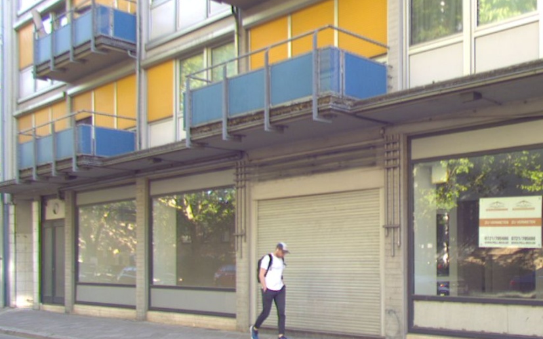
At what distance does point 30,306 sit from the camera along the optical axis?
2192 cm

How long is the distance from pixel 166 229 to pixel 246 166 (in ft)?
14.0

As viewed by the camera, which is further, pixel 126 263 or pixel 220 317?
pixel 126 263

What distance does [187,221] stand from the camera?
71.5 ft

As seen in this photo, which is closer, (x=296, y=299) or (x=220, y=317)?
(x=296, y=299)

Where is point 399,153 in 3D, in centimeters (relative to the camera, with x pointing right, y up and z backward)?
(203, 26, -1034)

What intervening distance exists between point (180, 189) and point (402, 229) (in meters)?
6.63

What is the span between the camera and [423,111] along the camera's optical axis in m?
9.64

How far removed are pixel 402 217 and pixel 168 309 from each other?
283 inches

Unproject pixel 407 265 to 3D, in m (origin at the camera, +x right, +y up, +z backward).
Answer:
(2.14, -1.46, -10.09)

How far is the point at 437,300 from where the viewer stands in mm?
9591

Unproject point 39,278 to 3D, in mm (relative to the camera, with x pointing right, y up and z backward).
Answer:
(-6908, -3255, -20823)

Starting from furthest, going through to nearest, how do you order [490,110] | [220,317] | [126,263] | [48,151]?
1. [126,263]
2. [48,151]
3. [220,317]
4. [490,110]

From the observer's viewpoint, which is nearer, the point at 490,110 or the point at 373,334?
the point at 490,110

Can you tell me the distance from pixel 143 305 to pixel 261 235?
4.61 meters

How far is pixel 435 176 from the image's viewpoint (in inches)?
405

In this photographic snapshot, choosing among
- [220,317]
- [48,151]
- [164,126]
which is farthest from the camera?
[48,151]

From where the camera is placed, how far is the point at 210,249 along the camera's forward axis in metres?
22.2

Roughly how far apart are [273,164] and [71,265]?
8970 mm

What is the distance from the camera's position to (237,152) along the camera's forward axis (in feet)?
44.3

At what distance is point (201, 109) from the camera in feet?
40.1

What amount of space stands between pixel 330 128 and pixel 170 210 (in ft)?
22.4

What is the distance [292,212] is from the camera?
1240 cm
